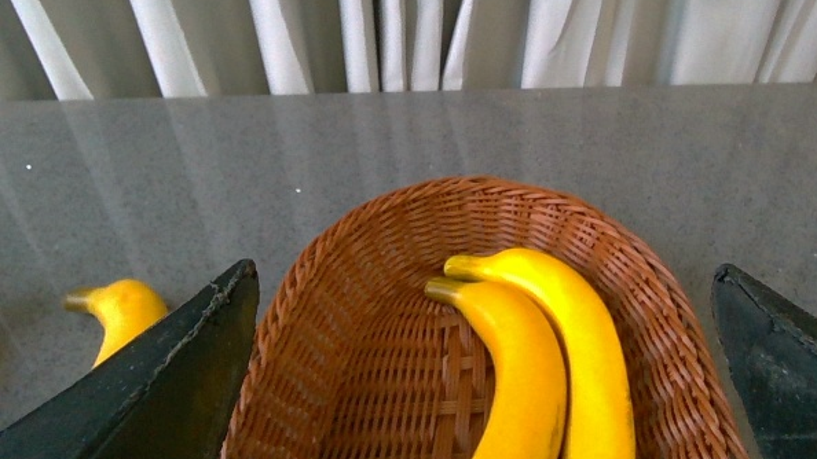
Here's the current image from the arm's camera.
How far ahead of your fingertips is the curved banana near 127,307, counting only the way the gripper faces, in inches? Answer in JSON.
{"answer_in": 7.2}
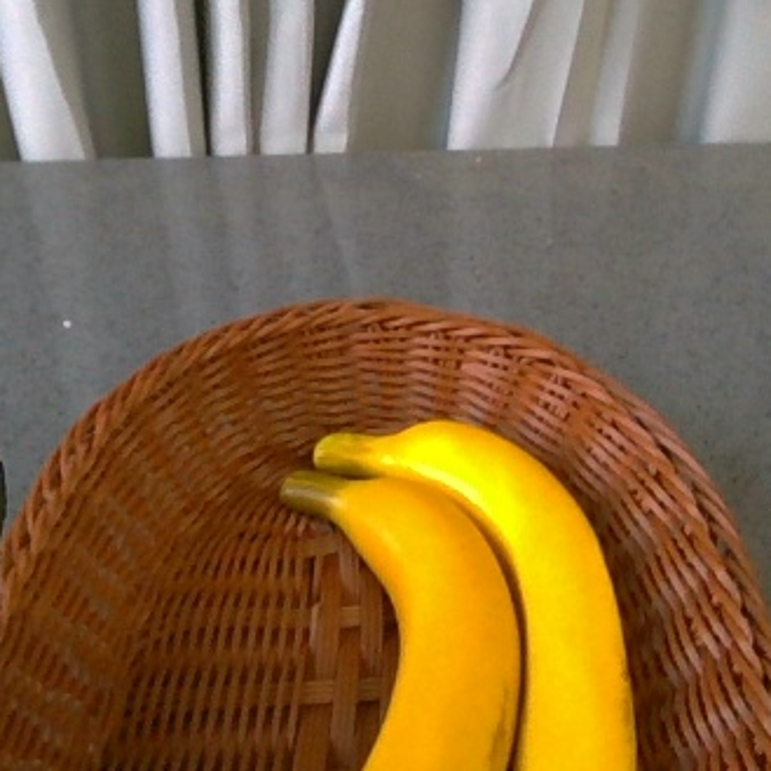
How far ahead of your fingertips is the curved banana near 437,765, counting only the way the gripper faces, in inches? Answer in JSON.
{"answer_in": 2.8}
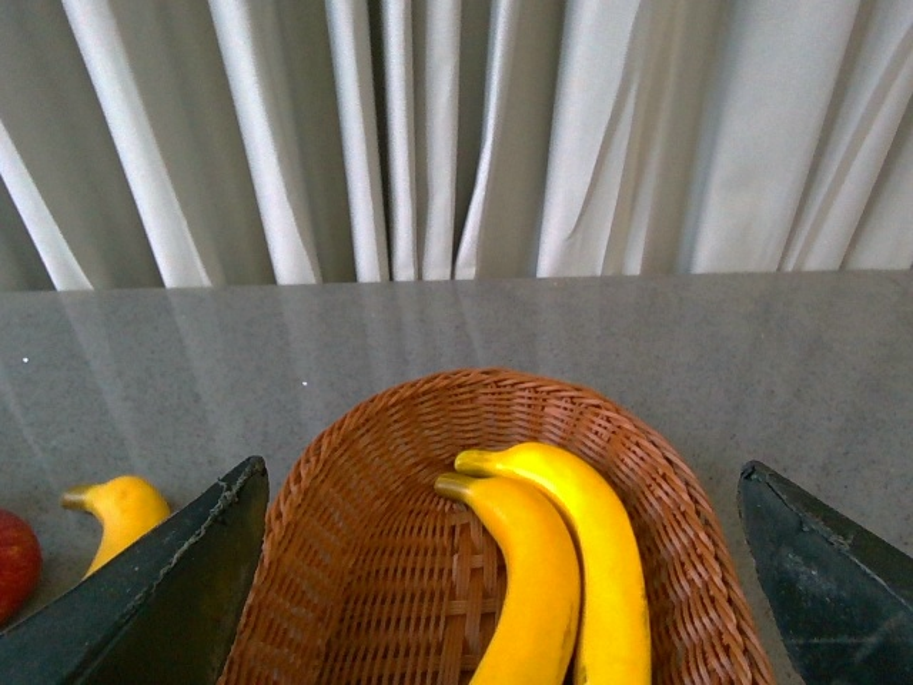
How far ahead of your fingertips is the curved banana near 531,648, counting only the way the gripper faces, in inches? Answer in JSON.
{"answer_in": 2.9}
